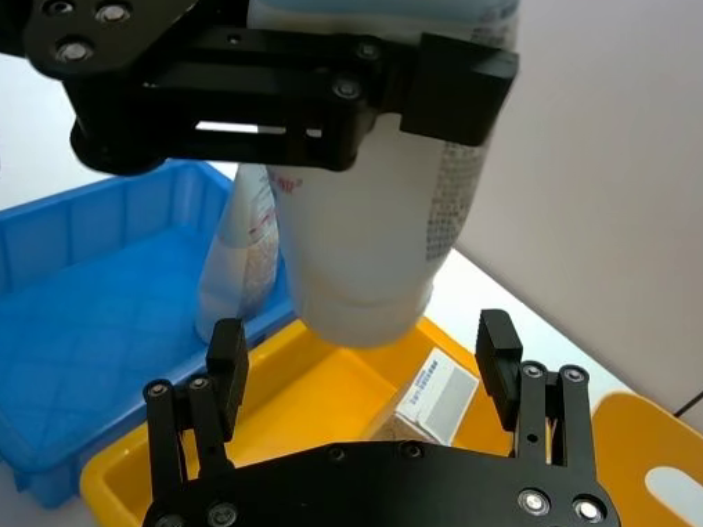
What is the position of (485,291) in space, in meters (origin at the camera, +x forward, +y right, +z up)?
(0.552, 0.136, -0.028)

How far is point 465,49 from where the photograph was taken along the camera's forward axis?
0.323ft

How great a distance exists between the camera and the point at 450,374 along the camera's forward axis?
0.320 m

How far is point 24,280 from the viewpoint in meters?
0.392

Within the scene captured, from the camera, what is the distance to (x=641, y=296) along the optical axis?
19.40 inches

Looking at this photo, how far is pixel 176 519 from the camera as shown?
0.302 feet

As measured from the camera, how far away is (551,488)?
9.4cm

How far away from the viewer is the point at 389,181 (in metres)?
0.130

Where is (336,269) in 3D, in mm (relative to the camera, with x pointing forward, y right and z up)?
(135, -4, -1)

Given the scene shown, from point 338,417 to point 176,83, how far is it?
0.337m

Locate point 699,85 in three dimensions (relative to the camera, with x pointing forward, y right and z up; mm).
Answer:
(402, 259, 133)

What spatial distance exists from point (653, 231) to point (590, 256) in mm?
62

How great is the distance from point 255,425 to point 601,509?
306 mm

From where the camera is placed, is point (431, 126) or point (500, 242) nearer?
point (431, 126)

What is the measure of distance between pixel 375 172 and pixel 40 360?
32.9 centimetres

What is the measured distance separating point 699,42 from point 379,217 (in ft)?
1.294

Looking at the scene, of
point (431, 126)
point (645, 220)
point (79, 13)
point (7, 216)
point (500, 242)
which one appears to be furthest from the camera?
point (500, 242)

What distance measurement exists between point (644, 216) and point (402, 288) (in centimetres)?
40.4

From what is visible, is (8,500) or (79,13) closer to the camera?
(79,13)

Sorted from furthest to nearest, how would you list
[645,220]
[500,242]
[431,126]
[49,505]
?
[500,242] → [645,220] → [49,505] → [431,126]

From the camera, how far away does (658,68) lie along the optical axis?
0.415 meters

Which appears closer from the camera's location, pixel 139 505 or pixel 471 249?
pixel 139 505

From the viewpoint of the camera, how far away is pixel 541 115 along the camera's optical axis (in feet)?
1.606
